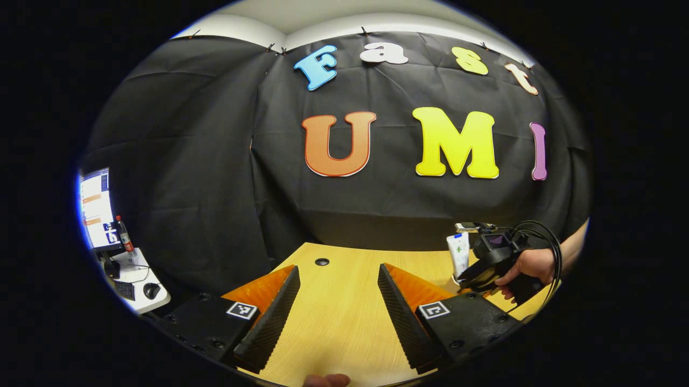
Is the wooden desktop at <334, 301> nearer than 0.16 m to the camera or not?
No
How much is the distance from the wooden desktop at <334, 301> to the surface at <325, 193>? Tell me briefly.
Best guess: 0.431 m.
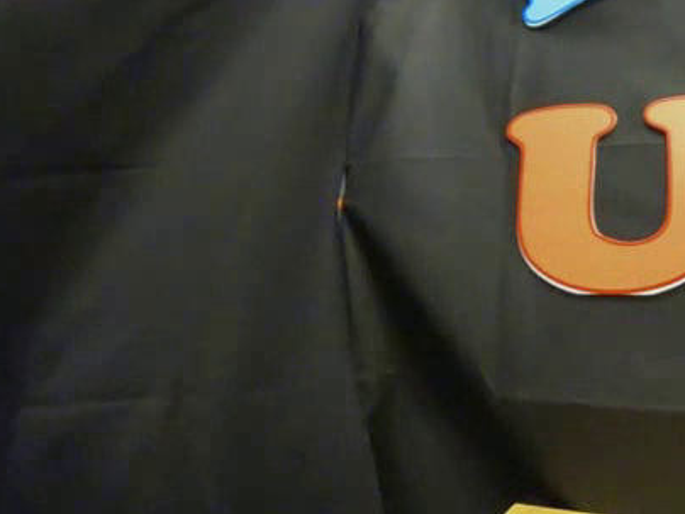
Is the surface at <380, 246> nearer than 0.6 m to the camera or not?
No
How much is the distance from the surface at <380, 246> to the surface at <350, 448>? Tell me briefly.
Best guess: 0.302 m.
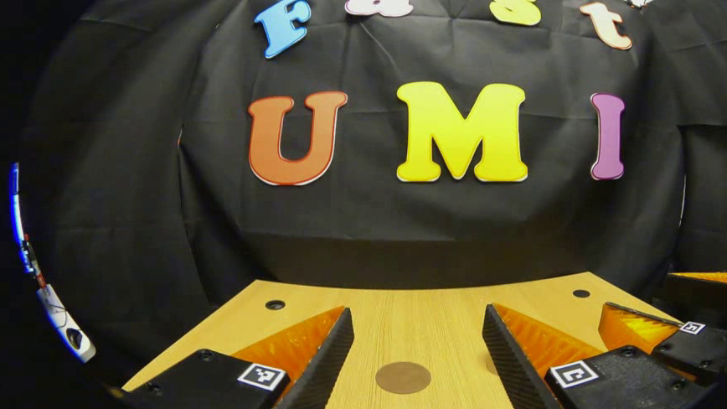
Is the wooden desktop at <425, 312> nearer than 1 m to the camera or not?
Yes
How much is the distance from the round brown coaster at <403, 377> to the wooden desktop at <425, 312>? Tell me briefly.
Best guess: 0.218 m.
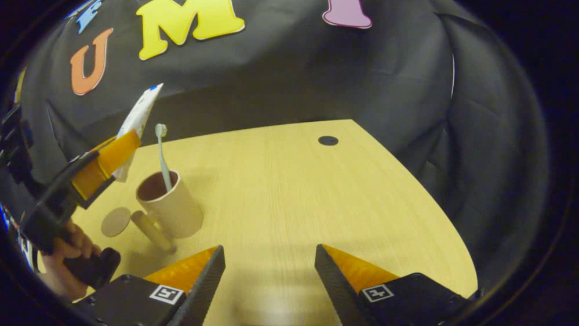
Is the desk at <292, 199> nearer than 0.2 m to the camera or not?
No
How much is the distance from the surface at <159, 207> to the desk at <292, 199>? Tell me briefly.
Best guess: 0.205 m.
